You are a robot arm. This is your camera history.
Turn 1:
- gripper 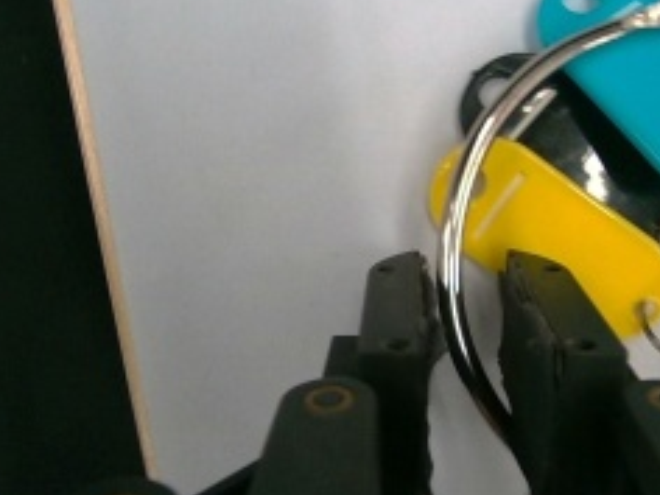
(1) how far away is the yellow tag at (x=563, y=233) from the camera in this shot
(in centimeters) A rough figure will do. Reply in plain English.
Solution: Maybe 10 cm.
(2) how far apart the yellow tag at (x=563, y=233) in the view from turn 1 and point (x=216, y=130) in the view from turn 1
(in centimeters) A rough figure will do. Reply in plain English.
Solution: I'd say 7 cm.
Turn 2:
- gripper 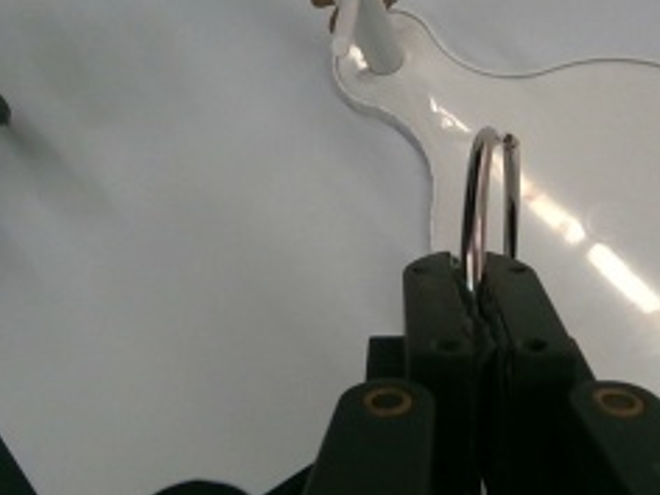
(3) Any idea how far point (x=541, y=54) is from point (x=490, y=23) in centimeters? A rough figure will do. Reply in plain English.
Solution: Just about 3 cm.
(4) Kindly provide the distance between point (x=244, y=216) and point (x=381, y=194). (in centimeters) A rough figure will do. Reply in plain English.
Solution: Straight line: 8 cm.
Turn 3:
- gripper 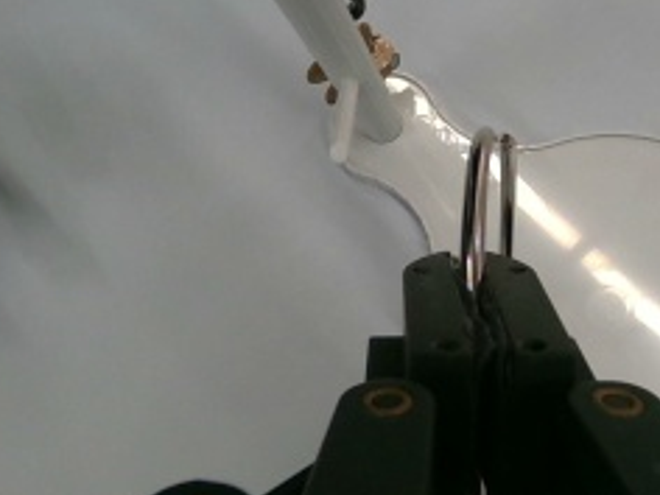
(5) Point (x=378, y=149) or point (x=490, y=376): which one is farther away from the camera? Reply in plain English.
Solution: Farther: point (x=378, y=149)
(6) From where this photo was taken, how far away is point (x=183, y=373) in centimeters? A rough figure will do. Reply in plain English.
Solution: About 34 cm.
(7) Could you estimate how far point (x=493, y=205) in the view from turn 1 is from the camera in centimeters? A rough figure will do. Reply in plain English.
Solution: Approximately 11 cm.
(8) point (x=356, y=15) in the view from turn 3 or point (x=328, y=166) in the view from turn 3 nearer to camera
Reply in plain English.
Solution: Should be point (x=356, y=15) in the view from turn 3.
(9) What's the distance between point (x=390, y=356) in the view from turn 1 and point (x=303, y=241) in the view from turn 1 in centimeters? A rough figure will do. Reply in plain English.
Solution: The distance is about 5 cm.
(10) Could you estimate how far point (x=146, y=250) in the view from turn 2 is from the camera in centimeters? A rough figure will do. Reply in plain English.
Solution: Its depth is about 37 cm.
